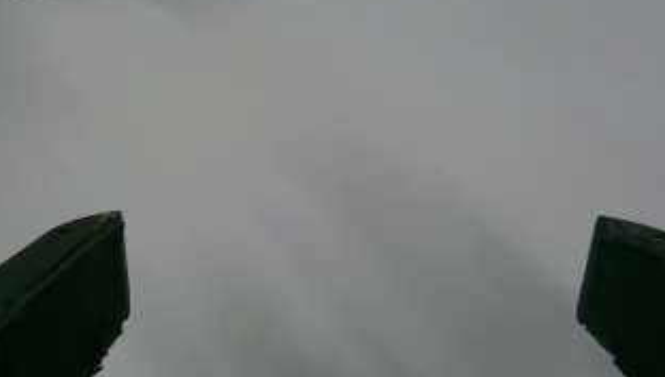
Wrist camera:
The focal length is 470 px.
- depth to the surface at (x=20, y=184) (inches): 8
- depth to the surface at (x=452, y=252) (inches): 6
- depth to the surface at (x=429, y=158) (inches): 7
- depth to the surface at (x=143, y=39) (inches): 10
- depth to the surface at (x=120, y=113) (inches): 8
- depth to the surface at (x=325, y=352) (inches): 6
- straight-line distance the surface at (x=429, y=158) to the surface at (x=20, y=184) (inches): 7
